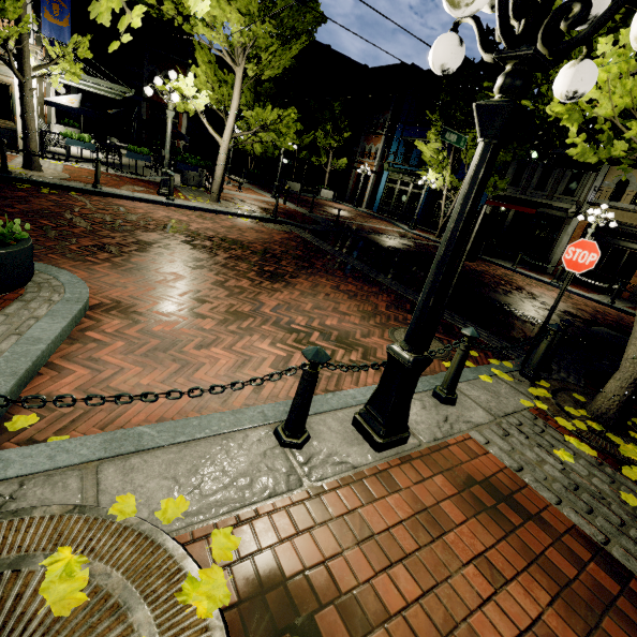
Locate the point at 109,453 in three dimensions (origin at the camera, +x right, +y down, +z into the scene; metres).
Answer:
(-1.35, 0.87, 2.25)

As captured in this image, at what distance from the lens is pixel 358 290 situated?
24.7ft

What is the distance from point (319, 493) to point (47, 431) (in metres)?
1.97

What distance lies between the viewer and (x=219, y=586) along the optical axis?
173 centimetres

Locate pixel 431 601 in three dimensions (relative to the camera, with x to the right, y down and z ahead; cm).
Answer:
(63, 157, 195)

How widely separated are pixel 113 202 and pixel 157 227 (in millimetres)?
2554

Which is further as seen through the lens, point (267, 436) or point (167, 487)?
point (267, 436)

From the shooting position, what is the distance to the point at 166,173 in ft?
37.0

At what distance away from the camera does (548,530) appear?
2.61 meters

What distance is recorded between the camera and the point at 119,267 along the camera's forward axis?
214 inches

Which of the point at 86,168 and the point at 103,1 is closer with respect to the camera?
the point at 103,1

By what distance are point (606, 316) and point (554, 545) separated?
12593 millimetres

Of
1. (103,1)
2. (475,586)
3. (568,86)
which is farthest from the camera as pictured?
(568,86)

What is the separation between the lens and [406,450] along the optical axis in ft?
9.75

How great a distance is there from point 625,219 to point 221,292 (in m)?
21.0

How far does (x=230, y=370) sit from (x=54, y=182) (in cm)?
936

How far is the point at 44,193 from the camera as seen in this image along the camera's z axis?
28.1 ft

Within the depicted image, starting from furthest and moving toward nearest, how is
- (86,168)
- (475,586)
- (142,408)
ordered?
1. (86,168)
2. (142,408)
3. (475,586)

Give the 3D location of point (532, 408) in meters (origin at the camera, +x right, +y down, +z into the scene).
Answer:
(2.62, 1.09, 4.22)

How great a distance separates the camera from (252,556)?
6.37ft

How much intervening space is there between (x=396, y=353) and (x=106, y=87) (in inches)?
723

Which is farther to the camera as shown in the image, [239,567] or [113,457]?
[113,457]

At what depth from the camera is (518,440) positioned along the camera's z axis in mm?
3525
